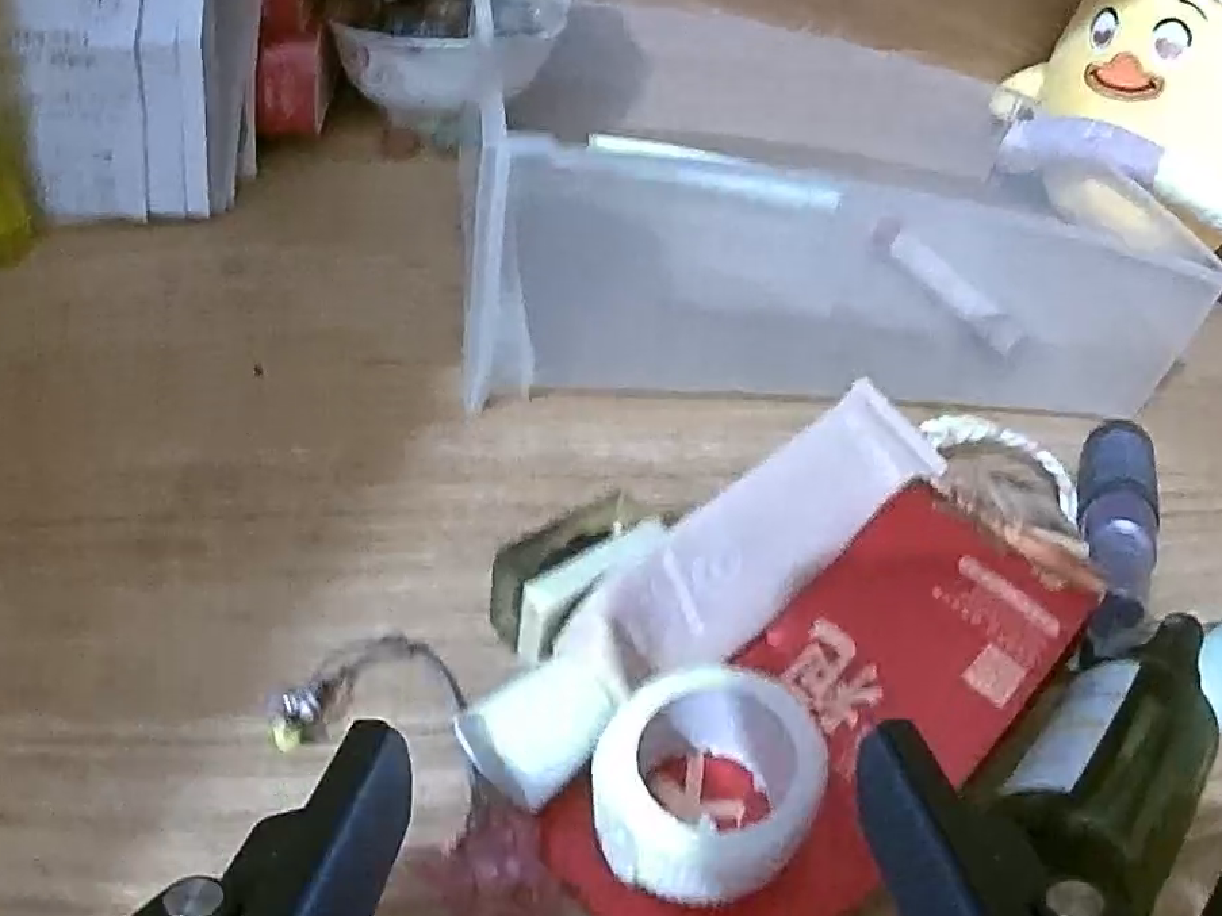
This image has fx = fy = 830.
- Tell me the width of the tape roll at pixel (728,713) in the real world. No need to be exact.
- Around 37 millimetres across.
- Estimate the distance that separates the red packet at pixel (931,621) and the tape roll at pixel (728,713). No need to be exact.
- Around 53 millimetres.
